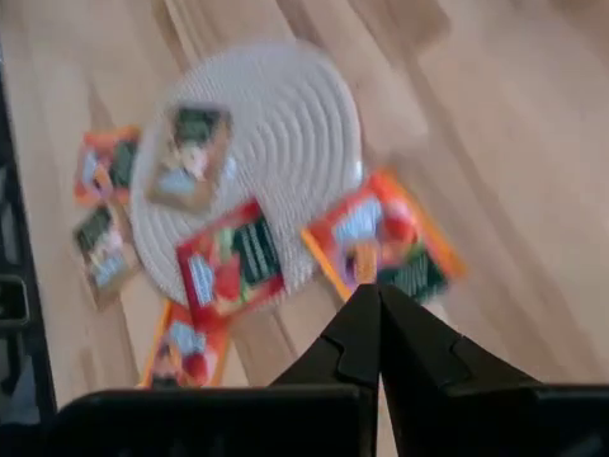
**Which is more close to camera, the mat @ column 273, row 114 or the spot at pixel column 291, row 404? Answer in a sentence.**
In the depth comparison of the mat @ column 273, row 114 and the spot at pixel column 291, row 404, the closer one is the spot at pixel column 291, row 404.

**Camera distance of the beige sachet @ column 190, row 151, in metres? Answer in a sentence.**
From the lens, the beige sachet @ column 190, row 151 is about 0.306 m away.

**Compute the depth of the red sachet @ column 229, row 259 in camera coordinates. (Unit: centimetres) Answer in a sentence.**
The camera is separated from the red sachet @ column 229, row 259 by 27.4 cm.

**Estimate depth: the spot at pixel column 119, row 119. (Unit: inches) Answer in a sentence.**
From the viewpoint of this photo, the spot at pixel column 119, row 119 is 14.8 in away.

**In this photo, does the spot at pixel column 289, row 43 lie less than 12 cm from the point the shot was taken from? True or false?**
False.

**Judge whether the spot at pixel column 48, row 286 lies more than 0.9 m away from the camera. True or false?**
False.

